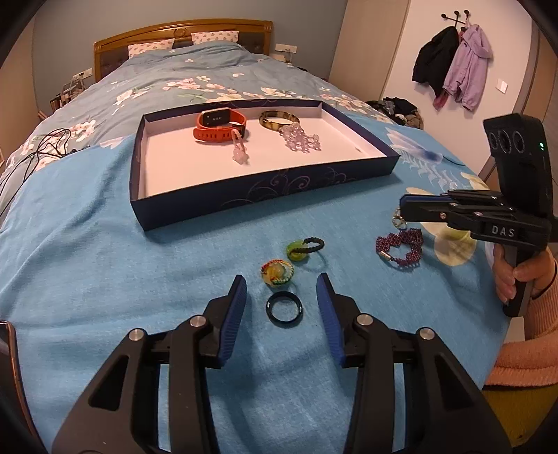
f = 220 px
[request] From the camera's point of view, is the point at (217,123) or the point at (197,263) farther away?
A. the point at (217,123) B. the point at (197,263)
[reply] A. the point at (217,123)
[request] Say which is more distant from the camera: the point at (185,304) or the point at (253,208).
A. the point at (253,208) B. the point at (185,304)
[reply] A. the point at (253,208)
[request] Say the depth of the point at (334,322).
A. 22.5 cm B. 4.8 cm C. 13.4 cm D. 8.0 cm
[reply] D. 8.0 cm
